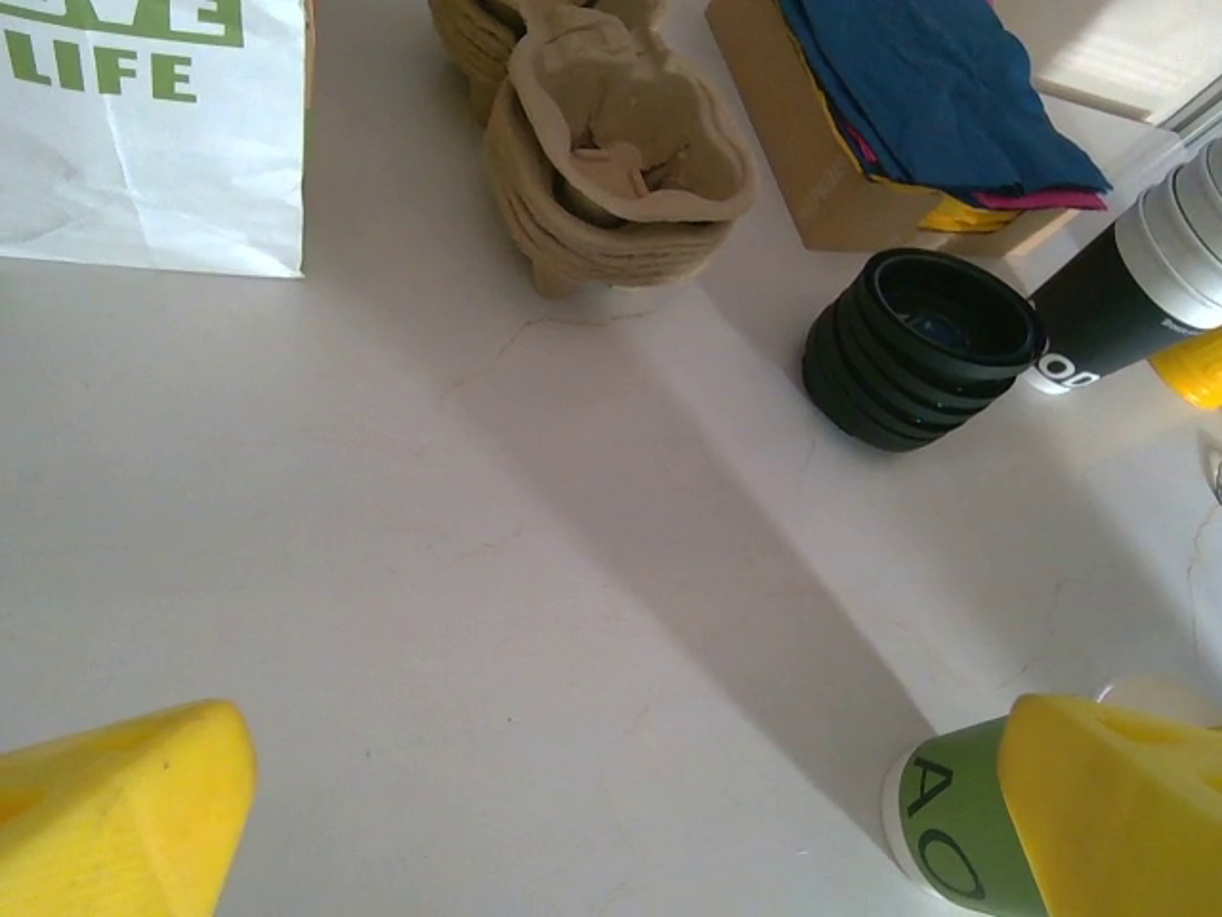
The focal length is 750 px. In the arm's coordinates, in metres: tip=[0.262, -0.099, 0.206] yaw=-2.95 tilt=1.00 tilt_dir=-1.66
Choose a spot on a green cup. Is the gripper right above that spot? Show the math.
Green cup: at (946, 831)
Spot straight below the gripper: (406, 813)
Offset right in the picture ≈ 0.189 m
Offset up in the picture ≈ -0.006 m
Picture right, in the arm's axes = (cos(yaw), sin(yaw)) = (cos(-2.95), sin(-2.95)) = (-0.982, -0.190)
Picture up, in the arm's axes = (-sin(yaw), cos(yaw)) = (0.190, -0.982)
Move = offset right · picture right + offset up · picture up = 0.189 · (-0.982, -0.190) + (-0.006) · (0.190, -0.982) = (-0.187, -0.030) m
Target = tip + move = (0.262, -0.099) + (-0.187, -0.030) = (0.075, -0.129) m
Distance to move = √((-0.187)² + (-0.030)²) = 0.189 m
Lined up (within 0.02 m)? 0.189 ≥ 0.02, so no
